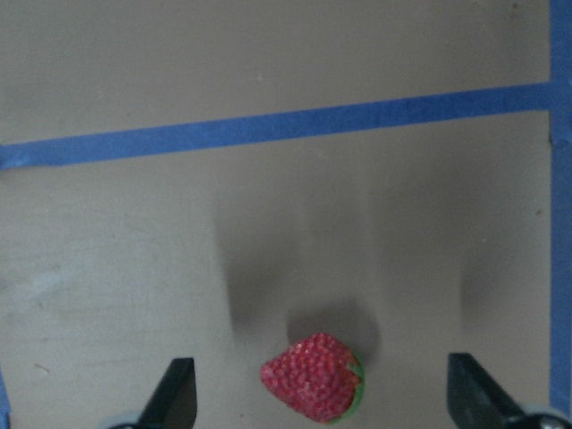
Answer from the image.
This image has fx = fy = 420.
my fingertips and the strawberry, less than 2.7 cm apart?
yes
